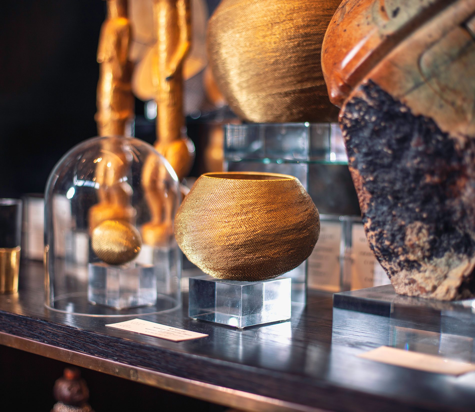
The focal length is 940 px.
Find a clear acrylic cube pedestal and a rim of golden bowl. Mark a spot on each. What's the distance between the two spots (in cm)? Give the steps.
Clear acrylic cube pedestal: at (240, 301), depth ~ 73.9 cm
Rim of golden bowl: at (248, 175), depth ~ 79.8 cm
Difference across the image ~ 10.0 cm
Depth difference = 79.8 - 73.9 = 5.9 cm
Distance = sqrt(difference across the image**2 + depth difference**2) = sqrt(10.0**2 + 5.9**2) = 11.6 cm
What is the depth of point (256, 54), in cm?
80.6
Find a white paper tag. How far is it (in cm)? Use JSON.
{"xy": [156, 330], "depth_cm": 73.3}
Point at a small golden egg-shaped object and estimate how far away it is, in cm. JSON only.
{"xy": [116, 242], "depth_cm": 82.2}
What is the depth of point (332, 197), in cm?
90.8
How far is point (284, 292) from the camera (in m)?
0.77
